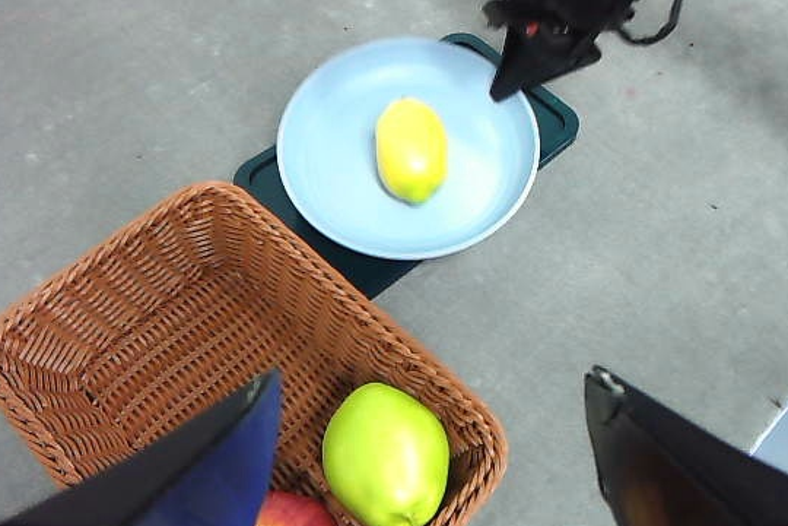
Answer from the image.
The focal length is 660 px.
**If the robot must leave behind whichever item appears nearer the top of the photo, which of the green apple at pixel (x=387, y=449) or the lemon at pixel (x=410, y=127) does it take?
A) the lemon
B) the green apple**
B)

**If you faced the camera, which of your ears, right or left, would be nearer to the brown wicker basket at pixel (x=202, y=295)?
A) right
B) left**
A)

